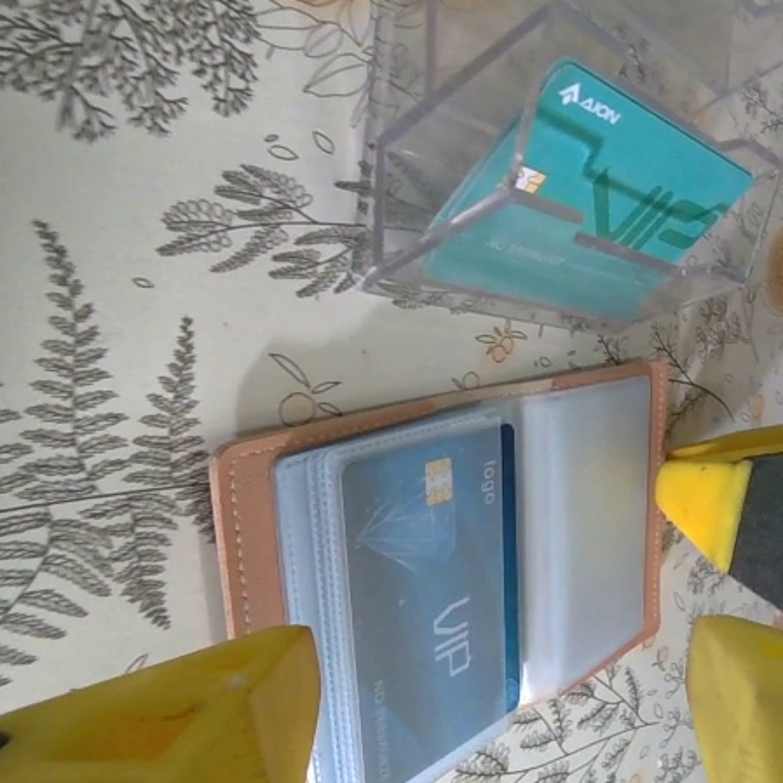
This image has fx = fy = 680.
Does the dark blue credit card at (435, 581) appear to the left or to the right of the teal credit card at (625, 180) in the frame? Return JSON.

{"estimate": "left"}

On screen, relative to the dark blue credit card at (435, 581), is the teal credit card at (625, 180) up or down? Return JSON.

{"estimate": "up"}

